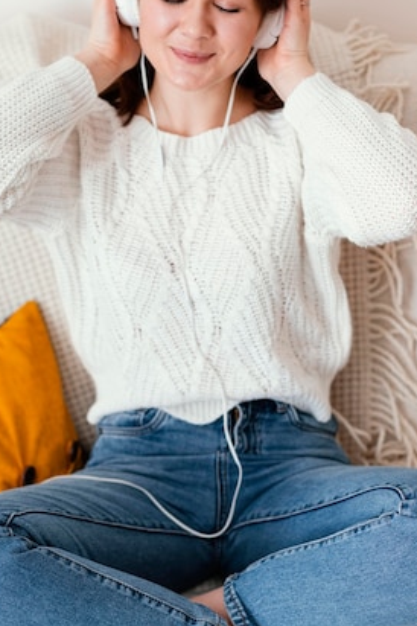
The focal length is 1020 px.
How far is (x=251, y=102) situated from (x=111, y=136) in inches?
8.2

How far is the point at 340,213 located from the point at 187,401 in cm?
32

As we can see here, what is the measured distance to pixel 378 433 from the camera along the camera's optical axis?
1.56 m

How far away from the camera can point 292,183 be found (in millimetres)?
1369

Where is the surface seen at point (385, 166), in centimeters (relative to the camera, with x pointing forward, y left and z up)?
(128, -22, 18)

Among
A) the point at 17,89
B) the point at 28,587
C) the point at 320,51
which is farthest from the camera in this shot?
the point at 320,51

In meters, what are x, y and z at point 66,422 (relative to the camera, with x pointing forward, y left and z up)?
(1.51, 0.21, -0.16)

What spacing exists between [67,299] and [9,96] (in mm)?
287

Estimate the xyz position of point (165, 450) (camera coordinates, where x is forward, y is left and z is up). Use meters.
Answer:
(1.36, 0.06, -0.18)

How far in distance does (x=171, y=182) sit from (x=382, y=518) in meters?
0.53

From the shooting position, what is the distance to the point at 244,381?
1.34 meters

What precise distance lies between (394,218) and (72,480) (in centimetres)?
53

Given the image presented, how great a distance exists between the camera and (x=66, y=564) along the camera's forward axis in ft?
3.64

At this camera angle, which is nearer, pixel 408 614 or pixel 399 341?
pixel 408 614

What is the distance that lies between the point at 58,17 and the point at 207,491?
2.75ft

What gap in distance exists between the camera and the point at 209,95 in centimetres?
140

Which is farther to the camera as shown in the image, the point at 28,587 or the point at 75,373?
the point at 75,373

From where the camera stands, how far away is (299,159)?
1.38m

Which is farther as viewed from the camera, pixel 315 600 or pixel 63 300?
pixel 63 300

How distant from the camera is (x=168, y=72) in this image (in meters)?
1.30

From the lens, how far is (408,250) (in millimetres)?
1545

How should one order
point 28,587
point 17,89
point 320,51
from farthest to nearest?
1. point 320,51
2. point 17,89
3. point 28,587

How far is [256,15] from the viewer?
130 cm
